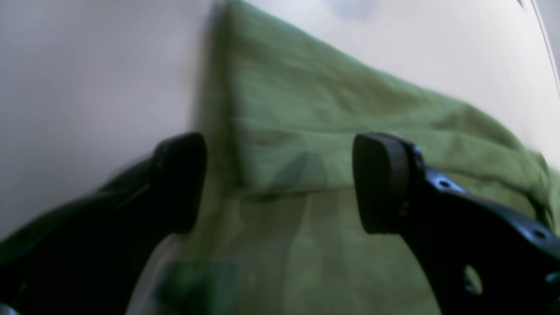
The camera is separated from the point at <159, 285> by 10 cm.
The point at <166, 288> is at a depth of 10 cm.
The nearer to the camera, of the point at <86, 66> and the point at <457, 73>, is the point at <86, 66>.
Straight-line distance, the point at <149, 28> to the point at <86, 66>: 3 cm.
Looking through the camera, the point at <107, 66> is about 10 cm away.
The point at <214, 140> appears at a camera distance of 11 cm.
Measured in 3D, the distance from the point at <166, 288> to the point at <107, 66> is 10 cm.
